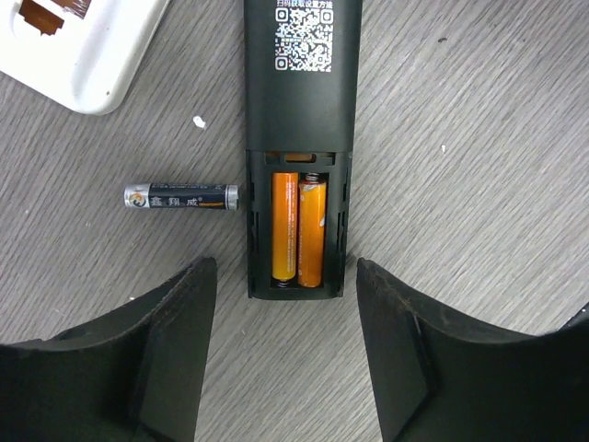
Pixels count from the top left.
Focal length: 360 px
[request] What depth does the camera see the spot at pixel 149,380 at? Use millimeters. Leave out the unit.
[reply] 76
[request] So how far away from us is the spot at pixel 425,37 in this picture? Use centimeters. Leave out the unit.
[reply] 13
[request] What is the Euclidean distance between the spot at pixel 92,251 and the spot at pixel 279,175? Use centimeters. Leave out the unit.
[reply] 8
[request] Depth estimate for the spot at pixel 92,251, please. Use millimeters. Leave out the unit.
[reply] 147
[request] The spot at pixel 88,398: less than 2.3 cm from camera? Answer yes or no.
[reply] no
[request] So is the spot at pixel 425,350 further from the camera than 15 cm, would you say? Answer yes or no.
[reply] no
